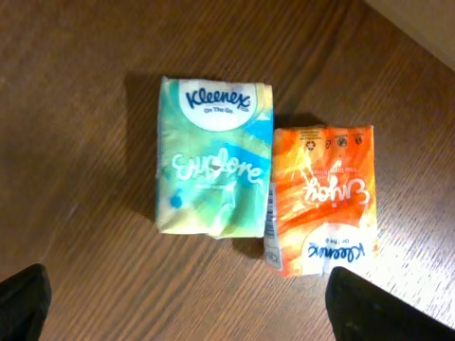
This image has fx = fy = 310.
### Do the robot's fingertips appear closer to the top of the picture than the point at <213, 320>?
Yes.

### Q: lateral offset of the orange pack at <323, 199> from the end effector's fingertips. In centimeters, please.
Right 6.6 centimeters.

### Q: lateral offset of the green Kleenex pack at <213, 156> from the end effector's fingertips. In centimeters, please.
Right 1.2 centimeters.

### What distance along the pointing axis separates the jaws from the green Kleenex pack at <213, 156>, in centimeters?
5.8 centimeters.

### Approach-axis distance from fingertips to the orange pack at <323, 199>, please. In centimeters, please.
5.7 centimeters.

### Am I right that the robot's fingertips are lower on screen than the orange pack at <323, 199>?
Yes.

